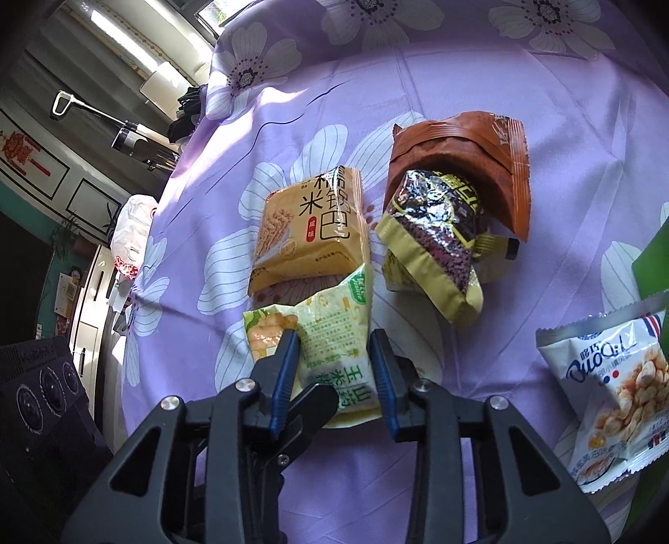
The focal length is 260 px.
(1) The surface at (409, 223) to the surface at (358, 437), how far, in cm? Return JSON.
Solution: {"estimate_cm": 10.4}
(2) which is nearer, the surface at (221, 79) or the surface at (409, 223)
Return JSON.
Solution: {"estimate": "surface at (409, 223)"}
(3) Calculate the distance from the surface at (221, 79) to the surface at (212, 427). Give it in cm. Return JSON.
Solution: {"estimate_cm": 55.7}
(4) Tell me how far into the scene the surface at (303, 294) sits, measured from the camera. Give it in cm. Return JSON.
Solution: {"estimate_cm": 16.2}
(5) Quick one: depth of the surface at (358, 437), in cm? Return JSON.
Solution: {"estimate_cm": 11.0}
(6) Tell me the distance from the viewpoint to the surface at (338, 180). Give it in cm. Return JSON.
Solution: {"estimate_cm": 15.2}
